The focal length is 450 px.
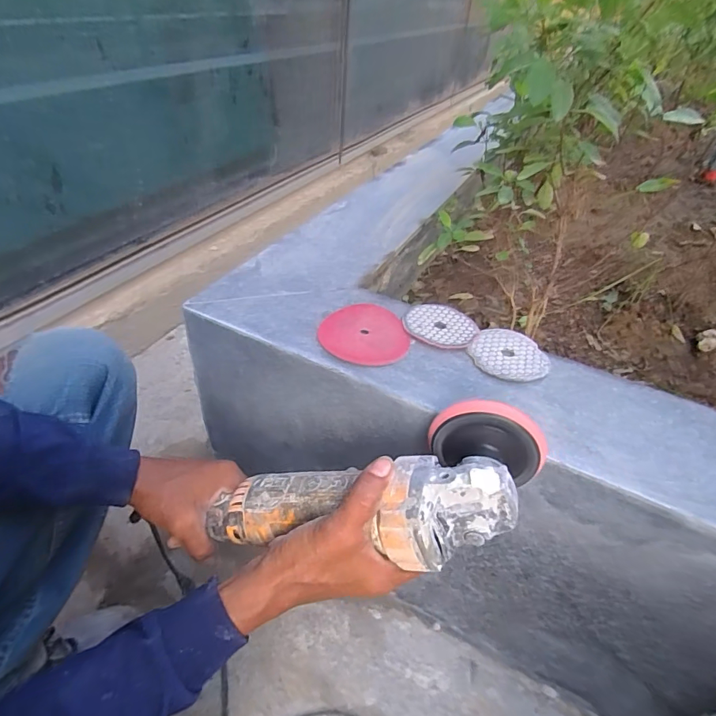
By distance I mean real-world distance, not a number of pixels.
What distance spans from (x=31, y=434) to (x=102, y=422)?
0.082 meters

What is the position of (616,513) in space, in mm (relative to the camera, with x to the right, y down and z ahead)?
(215, 129, 374)

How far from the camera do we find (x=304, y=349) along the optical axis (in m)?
0.454

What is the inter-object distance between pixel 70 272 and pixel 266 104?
27.18 inches

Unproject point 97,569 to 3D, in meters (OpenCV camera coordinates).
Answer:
(-0.381, 0.310, 0.650)

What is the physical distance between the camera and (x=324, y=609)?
0.655m

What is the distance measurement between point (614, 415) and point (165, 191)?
3.142ft

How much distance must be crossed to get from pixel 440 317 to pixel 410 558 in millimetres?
269

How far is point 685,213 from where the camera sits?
109.3 cm

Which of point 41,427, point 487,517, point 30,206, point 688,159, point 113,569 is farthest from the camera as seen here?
point 688,159

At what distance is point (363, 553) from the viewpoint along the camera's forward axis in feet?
1.087

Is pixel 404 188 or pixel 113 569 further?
pixel 404 188

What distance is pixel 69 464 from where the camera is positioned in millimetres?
370

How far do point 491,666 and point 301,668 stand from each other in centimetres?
25.5

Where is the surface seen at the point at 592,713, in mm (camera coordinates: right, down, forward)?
(296, 448, 568)

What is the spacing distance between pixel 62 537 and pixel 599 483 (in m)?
0.510

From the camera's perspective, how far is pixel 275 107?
4.016 feet

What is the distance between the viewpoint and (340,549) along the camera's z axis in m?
0.319

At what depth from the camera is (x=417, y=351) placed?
18.39 inches

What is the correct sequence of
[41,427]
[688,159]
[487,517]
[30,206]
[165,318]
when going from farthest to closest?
[688,159] > [165,318] > [30,206] > [41,427] > [487,517]

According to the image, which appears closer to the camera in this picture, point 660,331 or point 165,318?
point 660,331

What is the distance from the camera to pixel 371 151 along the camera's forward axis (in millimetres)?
1806
